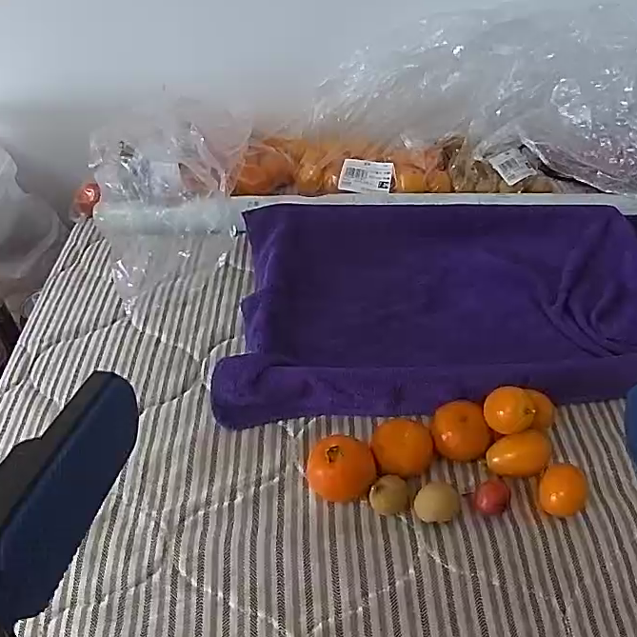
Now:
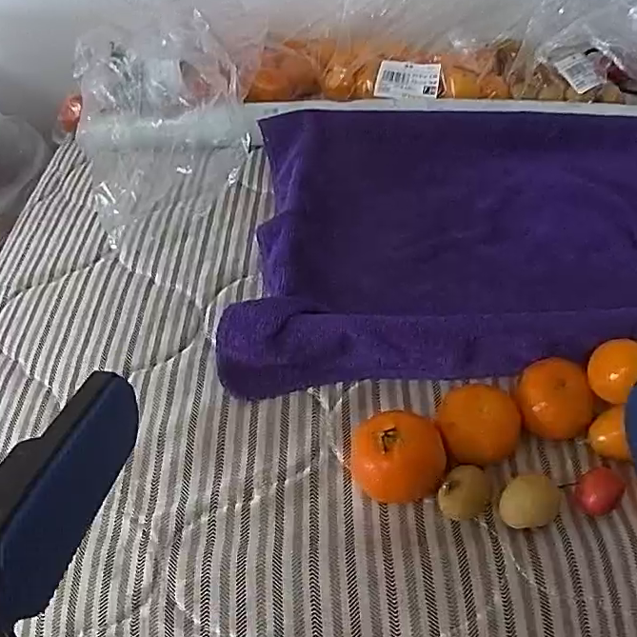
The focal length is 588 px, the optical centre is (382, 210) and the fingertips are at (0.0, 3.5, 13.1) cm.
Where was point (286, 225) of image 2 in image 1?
[264, 299]
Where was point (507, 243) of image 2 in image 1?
[440, 312]
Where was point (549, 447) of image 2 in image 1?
[457, 465]
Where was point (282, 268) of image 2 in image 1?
[260, 331]
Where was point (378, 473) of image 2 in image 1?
[325, 478]
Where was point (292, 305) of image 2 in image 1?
[268, 359]
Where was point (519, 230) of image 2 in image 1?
[450, 302]
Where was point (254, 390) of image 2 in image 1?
[238, 422]
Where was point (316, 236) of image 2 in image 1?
[287, 307]
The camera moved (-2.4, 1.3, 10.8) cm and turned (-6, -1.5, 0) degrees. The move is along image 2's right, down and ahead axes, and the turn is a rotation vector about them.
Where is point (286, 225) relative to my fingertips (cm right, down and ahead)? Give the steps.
Match in image 1: (264, 299)
Lens distortion: too large to triangulate
Depth ≈ 34.1 cm
Right of the camera = (x − centre x) × depth ÷ focal length = (286 − 382) × 34.1 ÷ 588 = -5.6 cm
Down from the camera = (y − centre y) × depth ÷ focal length = (225 − 210) × 34.1 ÷ 588 = 0.9 cm
Offset = (right, down, depth) − fingertips = (-5.6, 0.9, 34.1) − (0.0, 3.5, 13.1) = (-5.6, -2.6, 21.0) cm
If I closed now, would that point be between the fingertips? no
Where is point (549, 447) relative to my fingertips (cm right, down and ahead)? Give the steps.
Match in image 1: (457, 465)
Lens distortion: too large to triangulate
Depth ≈ 26.6 cm
Right of the camera ≈ 8.3 cm
Down from the camera ≈ 11.7 cm
Offset = (right, down, depth) − fingertips = (8.3, 11.7, 26.6) − (0.0, 3.5, 13.1) = (8.3, 8.2, 13.5) cm
If I closed now, would that point be between the fingertips? no
